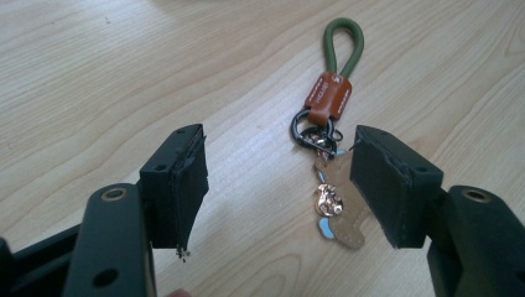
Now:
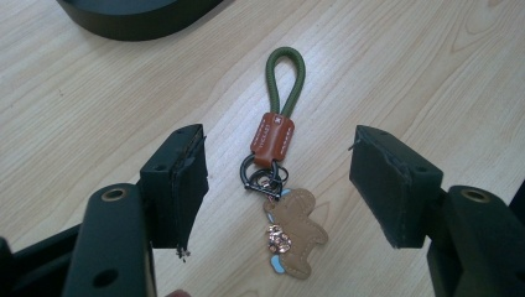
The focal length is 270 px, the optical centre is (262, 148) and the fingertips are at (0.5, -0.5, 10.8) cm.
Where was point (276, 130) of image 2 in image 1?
[335, 89]
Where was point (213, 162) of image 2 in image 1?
[260, 114]
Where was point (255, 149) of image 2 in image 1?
[311, 104]
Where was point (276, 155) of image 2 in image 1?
[334, 112]
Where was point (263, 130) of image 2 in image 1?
[320, 87]
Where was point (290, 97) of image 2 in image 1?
[348, 62]
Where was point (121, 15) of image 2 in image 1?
out of view
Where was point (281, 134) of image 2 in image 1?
[339, 94]
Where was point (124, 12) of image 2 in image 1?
out of view
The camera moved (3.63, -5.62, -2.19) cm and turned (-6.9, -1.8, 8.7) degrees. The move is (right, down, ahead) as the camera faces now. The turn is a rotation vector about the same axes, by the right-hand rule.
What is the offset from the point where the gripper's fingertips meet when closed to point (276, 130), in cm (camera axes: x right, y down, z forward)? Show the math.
Same point in image 1: (335, 89)
Lens distortion: small
Corrected for the turn = (335, 89) rotated by (6.9, 1.8, -8.7) degrees = (334, 42)
Disparity in y = 42 - 130 = -88 px
Pixels from centre = 42 - 148 = -106 px
Depth = (focal length × move down - pixels from centre × move ahead) / disparity = (270 × (-5.62) - (-106) × (-2.19)) / (-88) = (-1517.4 - 232.14) / (-88) = -1749.54 / (-88) = 19.9 cm
Right of the camera = (x - centre x) × depth / focal length = (276 - 262) × 19.9 / 270 = 1.0 cm
Down from the camera = (y - centre y) × depth / focal length = (130 - 148) × 19.9 / 270 = -1.3 cm
From the fingertips = (right, down, depth) - fingertips = (1.0, -1.3, 19.9) - (0.5, -0.5, 10.8) = (0.5, -0.8, 9.1) cm
Between the fingers? no
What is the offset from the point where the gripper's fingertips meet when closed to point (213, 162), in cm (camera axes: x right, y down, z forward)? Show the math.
Same point in image 1: (260, 114)
Lens distortion: small
Corrected for the turn = (260, 114) rotated by (6.9, 1.8, -8.7) degrees = (261, 80)
Disparity in y = 80 - 162 = -82 px
Pixels from centre = 80 - 148 = -68 px
Depth = (focal length × move down - pixels from centre × move ahead) / disparity = (270 × (-5.62) - (-68) × (-2.19)) / (-82) = (-1517.4 - 148.92) / (-82) = -1666.32 / (-82) = 20.3 cm
Right of the camera = (x - centre x) × depth / focal length = (213 - 262) × 20.3 / 270 = -3.7 cm
Down from the camera = (y - centre y) × depth / focal length = (162 - 148) × 20.3 / 270 = 1.1 cm
From the fingertips = (right, down, depth) - fingertips = (-3.7, 1.1, 20.3) - (0.5, -0.5, 10.8) = (-4.2, 1.6, 9.5) cm
Between the fingers? no
